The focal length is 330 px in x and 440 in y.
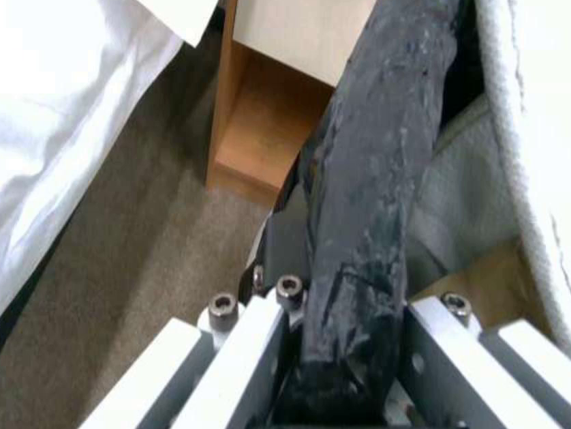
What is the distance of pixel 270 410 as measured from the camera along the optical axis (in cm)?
8.3

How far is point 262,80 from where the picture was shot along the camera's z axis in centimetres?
77.3

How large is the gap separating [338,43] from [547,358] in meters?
0.426

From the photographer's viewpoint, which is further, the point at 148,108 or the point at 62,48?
the point at 148,108

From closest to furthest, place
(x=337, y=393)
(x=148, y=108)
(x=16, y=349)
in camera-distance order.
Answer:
(x=337, y=393) < (x=16, y=349) < (x=148, y=108)

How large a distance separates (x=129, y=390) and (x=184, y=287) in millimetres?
565

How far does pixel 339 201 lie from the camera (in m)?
0.083

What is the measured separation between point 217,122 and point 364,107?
20.82 inches

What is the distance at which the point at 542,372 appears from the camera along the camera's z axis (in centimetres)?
7.2

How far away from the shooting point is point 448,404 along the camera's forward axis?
2.91 inches

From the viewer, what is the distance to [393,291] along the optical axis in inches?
3.13

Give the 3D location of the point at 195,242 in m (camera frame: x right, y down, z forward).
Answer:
(-0.175, 0.040, 0.644)

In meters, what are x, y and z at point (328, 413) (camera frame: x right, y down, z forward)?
(0.010, 0.035, 0.079)

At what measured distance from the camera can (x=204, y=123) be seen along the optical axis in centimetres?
75.6

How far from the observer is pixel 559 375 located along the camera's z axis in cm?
7.1

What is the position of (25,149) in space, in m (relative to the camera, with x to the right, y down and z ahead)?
(-0.144, -0.027, 0.180)

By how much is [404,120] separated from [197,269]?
1.911ft

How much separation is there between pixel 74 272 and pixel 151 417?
60.5 centimetres

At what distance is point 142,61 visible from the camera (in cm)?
26.1

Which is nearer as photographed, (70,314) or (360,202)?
(360,202)

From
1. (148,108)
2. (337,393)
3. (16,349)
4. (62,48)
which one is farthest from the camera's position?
(148,108)
